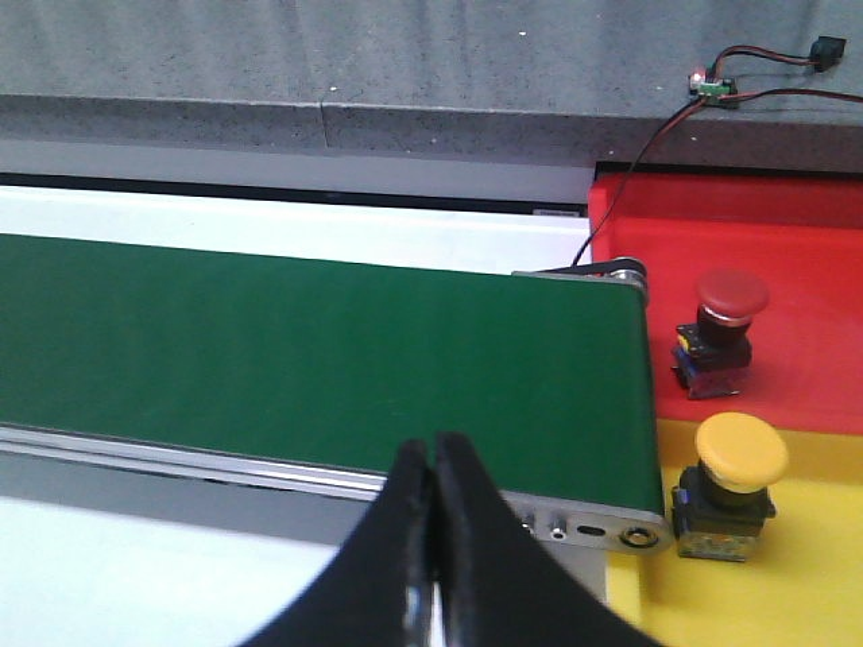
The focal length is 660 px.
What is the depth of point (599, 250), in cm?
47.6
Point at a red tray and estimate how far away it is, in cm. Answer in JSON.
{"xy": [789, 229], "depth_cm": 53.0}
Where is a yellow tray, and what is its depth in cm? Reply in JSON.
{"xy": [796, 593], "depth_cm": 31.7}
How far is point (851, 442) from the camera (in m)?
0.348
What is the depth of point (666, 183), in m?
0.531
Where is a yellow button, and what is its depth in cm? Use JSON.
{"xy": [745, 454], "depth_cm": 28.8}
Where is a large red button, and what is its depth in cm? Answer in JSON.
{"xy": [732, 293], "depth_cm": 36.6}
